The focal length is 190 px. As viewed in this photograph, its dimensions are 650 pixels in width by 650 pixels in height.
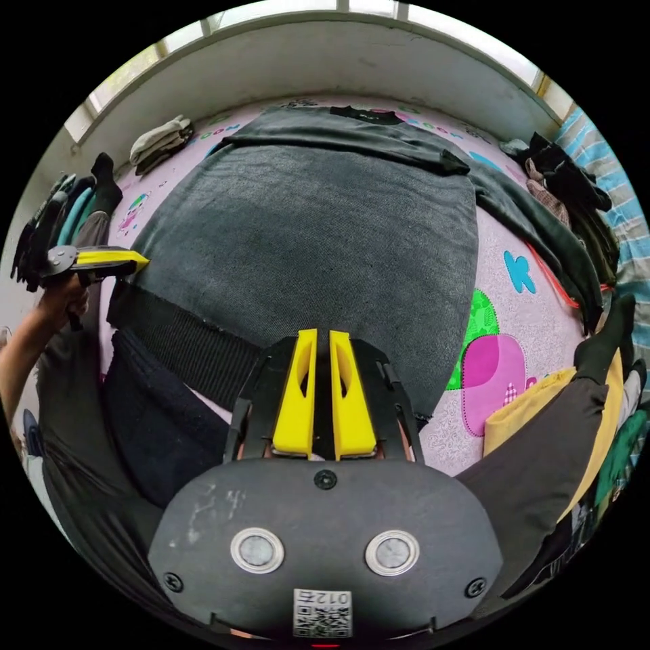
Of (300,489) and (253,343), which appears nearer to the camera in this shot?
(300,489)

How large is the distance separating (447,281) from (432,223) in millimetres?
97

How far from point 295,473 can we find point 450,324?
0.740 ft

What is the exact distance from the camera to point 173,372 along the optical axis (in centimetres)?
20.0

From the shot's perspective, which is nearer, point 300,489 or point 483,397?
point 300,489

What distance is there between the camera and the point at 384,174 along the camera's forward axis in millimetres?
255

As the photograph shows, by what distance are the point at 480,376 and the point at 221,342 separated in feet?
1.08

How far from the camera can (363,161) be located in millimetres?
263

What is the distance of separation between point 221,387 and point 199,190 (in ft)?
1.19

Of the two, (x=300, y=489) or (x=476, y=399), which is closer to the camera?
(x=300, y=489)

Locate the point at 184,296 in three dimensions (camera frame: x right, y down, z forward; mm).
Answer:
(-195, -48, 216)

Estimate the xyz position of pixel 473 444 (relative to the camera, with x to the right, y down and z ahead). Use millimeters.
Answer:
(194, 148, 179)

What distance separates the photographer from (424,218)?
23.3cm

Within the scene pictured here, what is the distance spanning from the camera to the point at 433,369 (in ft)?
0.62

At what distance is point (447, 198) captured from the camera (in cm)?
23.6

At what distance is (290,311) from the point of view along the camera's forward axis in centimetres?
20.9

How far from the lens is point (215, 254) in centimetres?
22.6

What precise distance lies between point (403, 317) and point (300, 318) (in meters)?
0.12

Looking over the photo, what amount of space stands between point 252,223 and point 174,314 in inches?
6.63

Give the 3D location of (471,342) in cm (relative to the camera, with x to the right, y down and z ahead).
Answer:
(18.9, 1.4, 20.6)

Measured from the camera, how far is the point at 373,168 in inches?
10.17
